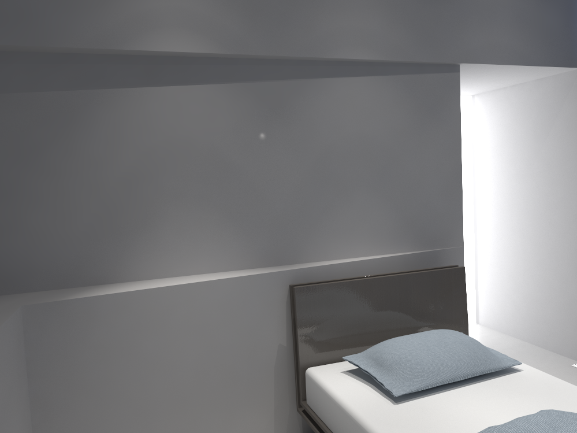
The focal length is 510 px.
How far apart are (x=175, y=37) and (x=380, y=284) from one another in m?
1.62

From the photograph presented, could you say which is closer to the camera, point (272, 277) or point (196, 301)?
point (196, 301)

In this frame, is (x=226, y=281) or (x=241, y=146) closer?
(x=226, y=281)

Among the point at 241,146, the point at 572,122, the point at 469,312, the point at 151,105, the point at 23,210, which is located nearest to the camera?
the point at 23,210

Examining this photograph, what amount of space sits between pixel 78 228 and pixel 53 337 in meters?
0.53

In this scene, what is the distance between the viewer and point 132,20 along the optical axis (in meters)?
2.37

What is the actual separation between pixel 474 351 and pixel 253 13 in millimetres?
1955

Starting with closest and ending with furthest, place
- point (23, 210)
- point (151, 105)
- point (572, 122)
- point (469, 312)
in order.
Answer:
point (23, 210)
point (151, 105)
point (572, 122)
point (469, 312)

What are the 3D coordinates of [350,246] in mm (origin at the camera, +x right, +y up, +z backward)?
(350, -170, -2906)

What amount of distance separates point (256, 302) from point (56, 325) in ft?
3.00

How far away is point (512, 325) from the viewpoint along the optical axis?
4146mm

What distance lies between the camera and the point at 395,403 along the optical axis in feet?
6.93

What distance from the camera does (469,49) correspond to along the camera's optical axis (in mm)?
3057

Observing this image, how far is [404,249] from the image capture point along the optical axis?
3022 millimetres

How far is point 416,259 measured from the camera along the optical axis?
300 centimetres

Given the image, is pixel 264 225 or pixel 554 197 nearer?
pixel 264 225

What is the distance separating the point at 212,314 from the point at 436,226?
1.46 meters

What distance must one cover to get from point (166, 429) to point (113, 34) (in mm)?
1846

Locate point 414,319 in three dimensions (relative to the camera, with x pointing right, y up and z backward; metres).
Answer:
(0.69, -0.56, -2.80)

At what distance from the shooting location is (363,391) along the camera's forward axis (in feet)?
7.37

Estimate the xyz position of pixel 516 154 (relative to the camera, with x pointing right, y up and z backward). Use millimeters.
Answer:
(1770, 484, -3976)

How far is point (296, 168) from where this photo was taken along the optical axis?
277cm

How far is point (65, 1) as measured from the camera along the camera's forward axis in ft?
7.44
